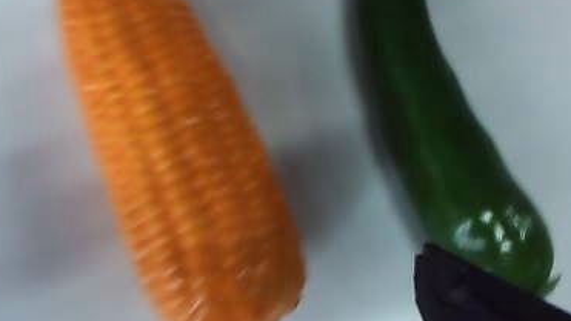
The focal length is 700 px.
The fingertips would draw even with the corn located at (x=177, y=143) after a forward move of 6.3 centimeters.
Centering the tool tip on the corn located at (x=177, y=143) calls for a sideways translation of 0.2 centimeters left.
